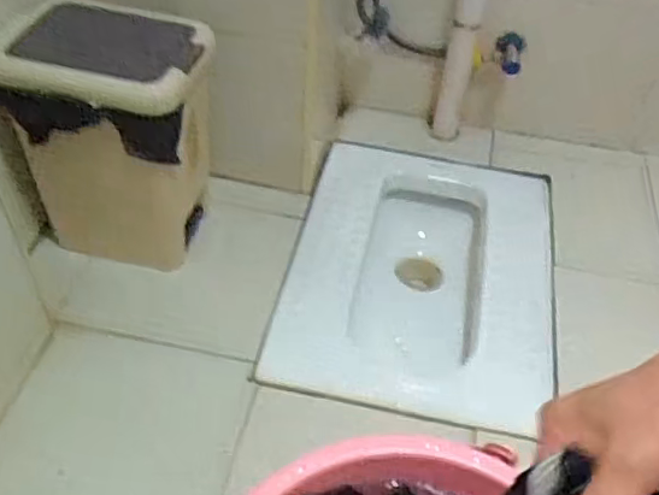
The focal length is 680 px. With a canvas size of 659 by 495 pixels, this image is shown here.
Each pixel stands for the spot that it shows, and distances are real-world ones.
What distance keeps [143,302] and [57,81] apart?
348 mm

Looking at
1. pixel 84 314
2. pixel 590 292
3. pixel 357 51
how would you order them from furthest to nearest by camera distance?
pixel 357 51, pixel 590 292, pixel 84 314

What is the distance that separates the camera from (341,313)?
109.0 cm

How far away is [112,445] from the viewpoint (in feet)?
2.830

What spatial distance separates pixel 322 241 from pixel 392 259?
0.672ft

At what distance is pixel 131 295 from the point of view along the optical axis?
103.4 centimetres

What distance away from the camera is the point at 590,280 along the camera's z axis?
1.114 metres

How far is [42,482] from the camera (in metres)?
0.820

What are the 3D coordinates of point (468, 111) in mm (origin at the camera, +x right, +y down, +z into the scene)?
(293, -288, 1428)

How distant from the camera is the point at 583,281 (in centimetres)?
111.3

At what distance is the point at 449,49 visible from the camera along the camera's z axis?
125.6 centimetres

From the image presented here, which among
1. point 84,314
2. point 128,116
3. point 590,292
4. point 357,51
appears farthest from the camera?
point 357,51

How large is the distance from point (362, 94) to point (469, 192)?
0.953 feet

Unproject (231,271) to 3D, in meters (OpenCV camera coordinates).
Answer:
(-0.162, 0.040, 1.128)

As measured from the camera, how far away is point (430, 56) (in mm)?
1294

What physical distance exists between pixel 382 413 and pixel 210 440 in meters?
0.233

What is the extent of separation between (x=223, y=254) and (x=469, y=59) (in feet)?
1.903

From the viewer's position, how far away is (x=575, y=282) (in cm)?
111.4

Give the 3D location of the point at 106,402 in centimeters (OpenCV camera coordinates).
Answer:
(-29.3, 20.5, 90.1)

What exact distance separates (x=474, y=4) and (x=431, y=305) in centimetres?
56.5

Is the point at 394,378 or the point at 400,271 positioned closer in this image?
the point at 394,378

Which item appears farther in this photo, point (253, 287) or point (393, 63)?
point (393, 63)

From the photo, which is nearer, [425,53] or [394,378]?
[394,378]
